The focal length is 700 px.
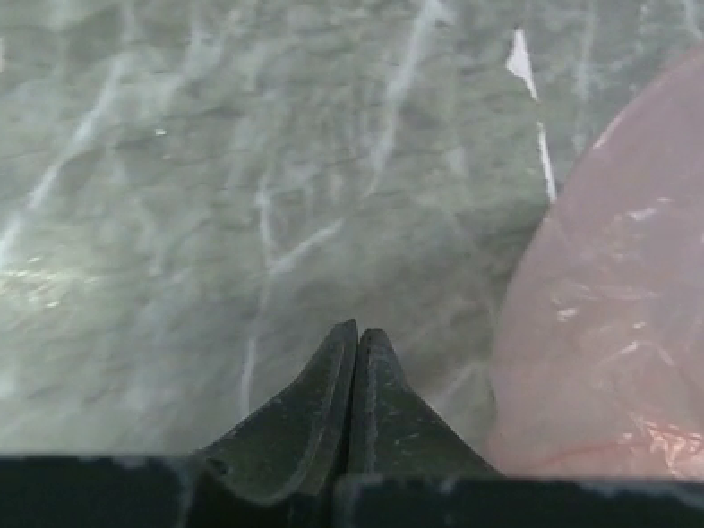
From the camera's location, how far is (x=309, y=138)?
9.13 inches

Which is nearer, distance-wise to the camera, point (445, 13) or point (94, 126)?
point (94, 126)

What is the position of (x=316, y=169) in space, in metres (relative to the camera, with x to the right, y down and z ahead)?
(-0.012, -0.031, 0.232)

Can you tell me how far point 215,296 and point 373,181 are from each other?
0.212 ft

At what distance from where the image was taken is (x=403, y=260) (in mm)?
239

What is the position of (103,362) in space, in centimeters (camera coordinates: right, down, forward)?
(-7.2, 2.9, 20.8)

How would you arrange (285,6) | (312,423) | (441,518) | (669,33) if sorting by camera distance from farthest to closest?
(669,33) → (285,6) → (312,423) → (441,518)

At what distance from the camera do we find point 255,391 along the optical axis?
0.22m

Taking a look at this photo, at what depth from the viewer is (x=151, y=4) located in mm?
219

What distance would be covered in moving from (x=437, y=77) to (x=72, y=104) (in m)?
0.12

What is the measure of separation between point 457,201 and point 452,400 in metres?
0.07

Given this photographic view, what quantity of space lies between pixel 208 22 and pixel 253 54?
1.7 centimetres

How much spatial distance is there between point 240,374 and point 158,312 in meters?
0.03

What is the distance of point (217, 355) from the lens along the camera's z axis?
218 mm

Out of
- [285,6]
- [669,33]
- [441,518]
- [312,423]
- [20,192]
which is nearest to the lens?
[441,518]

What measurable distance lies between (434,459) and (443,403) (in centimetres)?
16.2

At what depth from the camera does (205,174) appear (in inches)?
8.69

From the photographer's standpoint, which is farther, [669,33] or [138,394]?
[669,33]

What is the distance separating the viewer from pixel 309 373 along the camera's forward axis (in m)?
0.11

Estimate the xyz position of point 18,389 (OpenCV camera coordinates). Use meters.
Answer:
(-0.093, 0.035, 0.201)

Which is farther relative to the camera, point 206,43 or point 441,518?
point 206,43

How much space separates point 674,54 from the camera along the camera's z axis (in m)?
0.28

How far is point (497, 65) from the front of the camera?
0.26 metres
